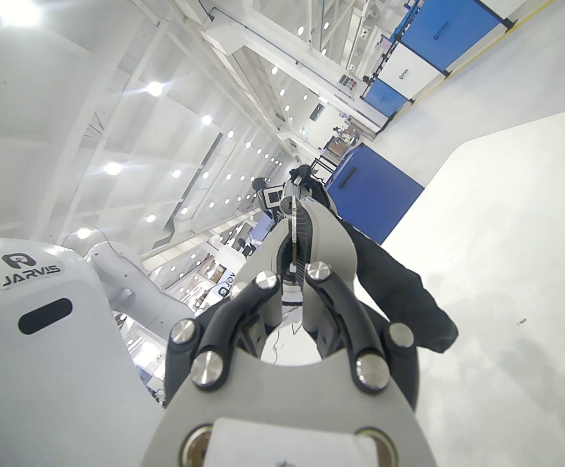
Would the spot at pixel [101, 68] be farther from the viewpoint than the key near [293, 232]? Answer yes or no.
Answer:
yes
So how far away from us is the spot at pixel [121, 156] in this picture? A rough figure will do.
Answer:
3.3 metres
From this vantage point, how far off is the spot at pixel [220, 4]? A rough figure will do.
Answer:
2.9 metres
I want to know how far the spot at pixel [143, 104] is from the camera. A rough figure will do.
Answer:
3.1 metres
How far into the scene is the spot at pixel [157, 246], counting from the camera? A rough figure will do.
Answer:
5.4 metres
